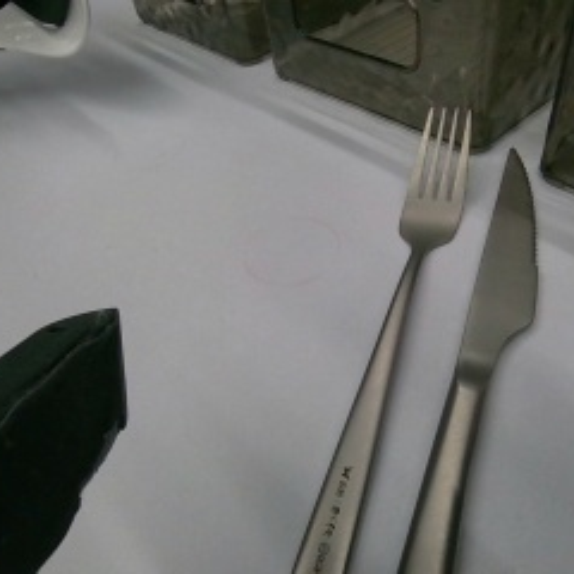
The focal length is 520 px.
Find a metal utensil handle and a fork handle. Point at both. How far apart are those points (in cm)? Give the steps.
Metal utensil handle: pixel (431, 541), depth: about 13.0 cm
Fork handle: pixel (326, 513), depth: about 13.9 cm
Offset across the image: about 2.7 cm
Depth offset = 13.9 - 13.0 = 0.9 cm
Straight-line distance = sqrt(offset across the image^2 + depth offset^2) = sqrt(2.7^2 + 0.9^2) = 2.8 cm
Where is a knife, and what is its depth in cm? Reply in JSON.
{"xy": [503, 304], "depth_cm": 17.5}
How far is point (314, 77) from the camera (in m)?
0.288
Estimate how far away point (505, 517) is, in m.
0.133
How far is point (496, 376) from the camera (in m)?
0.161
